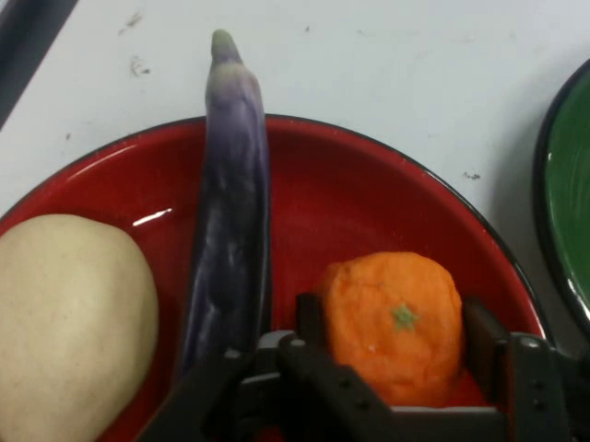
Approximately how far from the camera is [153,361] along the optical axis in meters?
0.24

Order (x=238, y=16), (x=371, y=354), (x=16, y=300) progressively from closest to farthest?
(x=371, y=354), (x=16, y=300), (x=238, y=16)

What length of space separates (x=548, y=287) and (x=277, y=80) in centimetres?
17.0

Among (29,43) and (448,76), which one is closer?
(448,76)

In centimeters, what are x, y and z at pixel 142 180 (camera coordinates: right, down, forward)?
(-7.0, -1.8, 25.7)

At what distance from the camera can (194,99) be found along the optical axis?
0.30 meters

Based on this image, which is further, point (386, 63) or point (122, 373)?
point (386, 63)

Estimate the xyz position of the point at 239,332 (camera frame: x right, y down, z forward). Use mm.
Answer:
(-20, 40, 197)

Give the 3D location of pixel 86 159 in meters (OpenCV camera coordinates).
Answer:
(-0.091, -0.026, 0.243)

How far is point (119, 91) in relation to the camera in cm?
30.5

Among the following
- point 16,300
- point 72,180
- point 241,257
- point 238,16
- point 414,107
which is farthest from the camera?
point 238,16

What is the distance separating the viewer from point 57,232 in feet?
0.66

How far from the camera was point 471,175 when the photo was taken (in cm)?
27.1

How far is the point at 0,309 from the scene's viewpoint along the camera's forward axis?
182mm

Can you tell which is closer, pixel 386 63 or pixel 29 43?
pixel 386 63

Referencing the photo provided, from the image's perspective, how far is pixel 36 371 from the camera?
177 mm

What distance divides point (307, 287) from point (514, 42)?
0.18 meters

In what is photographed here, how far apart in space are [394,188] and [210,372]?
0.457 ft

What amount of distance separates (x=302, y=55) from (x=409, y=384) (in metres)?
0.21

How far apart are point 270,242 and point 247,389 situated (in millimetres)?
90

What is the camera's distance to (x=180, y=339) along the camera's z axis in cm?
20.0

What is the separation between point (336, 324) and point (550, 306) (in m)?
0.12

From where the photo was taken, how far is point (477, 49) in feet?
1.00
